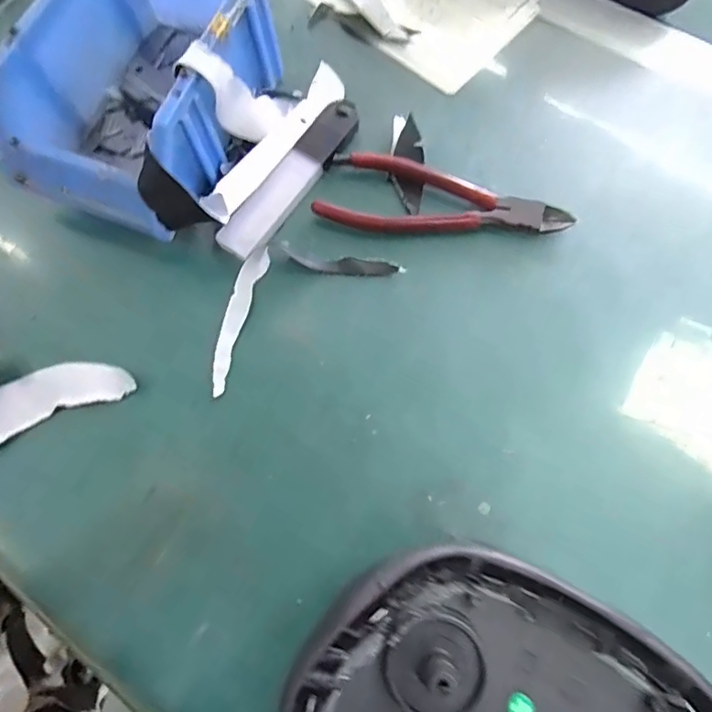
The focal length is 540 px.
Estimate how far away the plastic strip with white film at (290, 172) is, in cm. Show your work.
Edge pixels: (355, 106), (227, 252)
Real size: about 12.5 cm
Size in the image = sqrt((355 - 227)^2 + (252 - 106)^2) = 194 px
Distance from the camera = focal length * real size / size in the image = 540 * 12.5 / 194 = 34.8 cm
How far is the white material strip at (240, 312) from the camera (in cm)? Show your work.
Edge pixels: (266, 245), (212, 396)
Real size: about 9.6 cm
Size in the image = sqrt((266 - 212)^2 + (396 - 245)^2) = 160 px
Distance from the camera = focal length * real size / size in the image = 540 * 9.6 / 160 = 32.4 cm
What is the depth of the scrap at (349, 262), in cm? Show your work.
Edge pixels: (278, 247), (405, 271)
Real size: about 7.9 cm
Size in the image = sqrt((405 - 278)^2 + (271 - 247)^2) = 129 px
Distance from the camera = focal length * real size / size in the image = 540 * 7.9 / 129 = 33.1 cm
